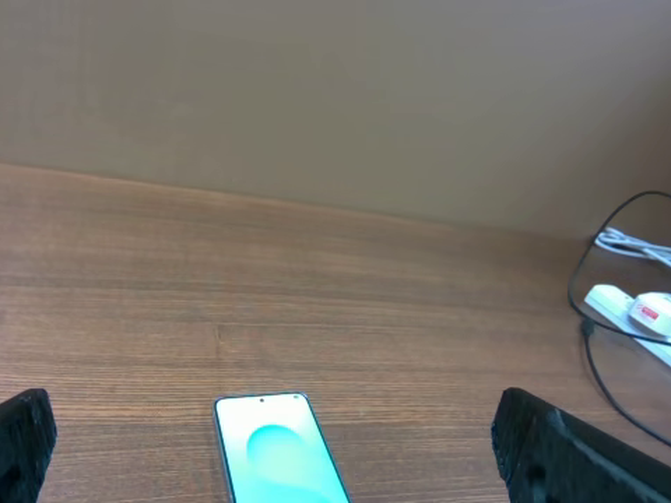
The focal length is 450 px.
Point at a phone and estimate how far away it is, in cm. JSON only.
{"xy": [281, 470], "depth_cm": 27.4}
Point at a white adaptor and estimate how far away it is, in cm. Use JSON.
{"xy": [657, 316], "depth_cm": 50.6}
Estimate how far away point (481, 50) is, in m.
0.59
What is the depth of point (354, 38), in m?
0.56
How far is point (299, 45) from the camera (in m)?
0.55
